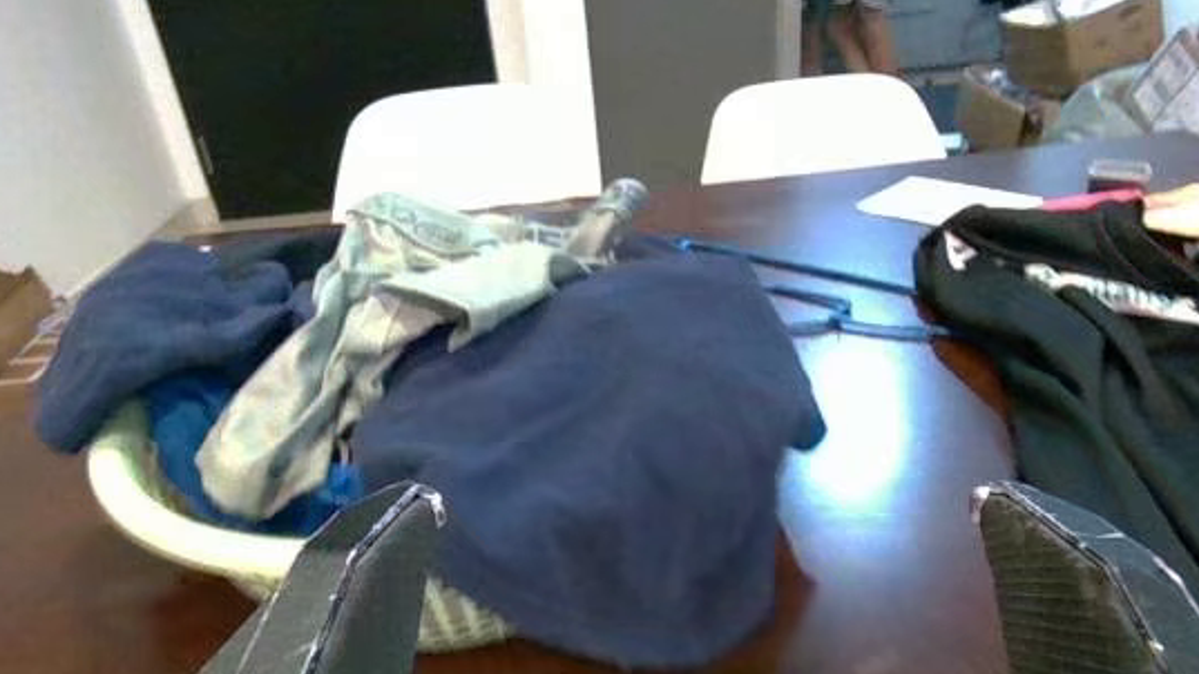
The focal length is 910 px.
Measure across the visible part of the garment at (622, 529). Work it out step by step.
True size ≈ 15.3 cm
Endpoints: (536, 308), (676, 665)
Size in the image = √((676 − 536)² + (665 − 308)²) = 383 px
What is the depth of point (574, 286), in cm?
38.5
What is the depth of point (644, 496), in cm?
30.0
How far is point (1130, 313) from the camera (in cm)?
52.7
